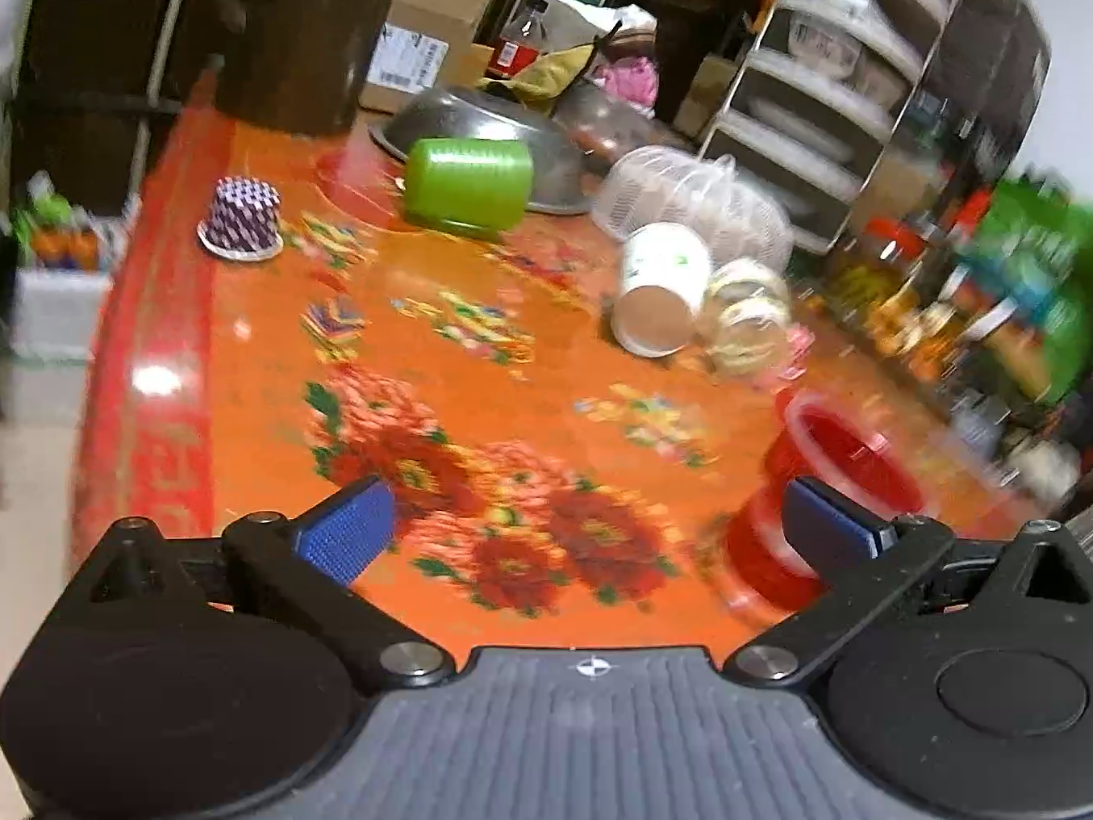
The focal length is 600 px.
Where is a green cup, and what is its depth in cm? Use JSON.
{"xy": [473, 184], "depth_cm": 42.1}
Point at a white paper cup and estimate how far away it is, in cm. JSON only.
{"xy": [665, 271], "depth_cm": 38.3}
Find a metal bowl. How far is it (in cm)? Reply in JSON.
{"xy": [441, 111], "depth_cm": 56.0}
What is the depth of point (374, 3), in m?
0.489
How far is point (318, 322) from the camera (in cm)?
27.6
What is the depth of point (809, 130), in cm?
73.5
